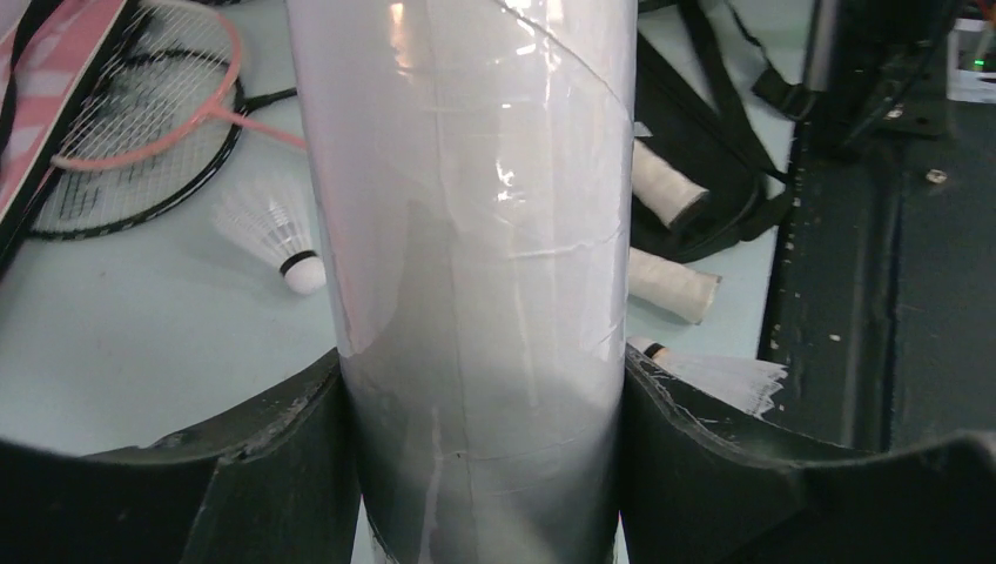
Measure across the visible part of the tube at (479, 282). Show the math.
Real span ≈ 5.4 cm
Edge pixels: (330, 282), (625, 282)
Apparent span = 625 - 330 = 295 px
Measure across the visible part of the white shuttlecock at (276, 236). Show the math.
Real span ≈ 5.2 cm
Edge pixels: (259, 258), (305, 199)
Apparent span = √((305 - 259)² + (258 - 199)²) = 75 px
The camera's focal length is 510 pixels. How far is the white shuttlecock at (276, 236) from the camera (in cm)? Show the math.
Distance from the camera = focal length × real span / apparent span = 510 × 5.2 / 75 = 35.4 cm
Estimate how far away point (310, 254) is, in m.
0.334
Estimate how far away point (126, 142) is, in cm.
41.7
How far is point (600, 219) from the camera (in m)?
0.084
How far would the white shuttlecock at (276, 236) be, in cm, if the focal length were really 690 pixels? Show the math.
Distance from the camera = focal length × real span / apparent span = 690 × 5.2 / 75 = 47.8 cm
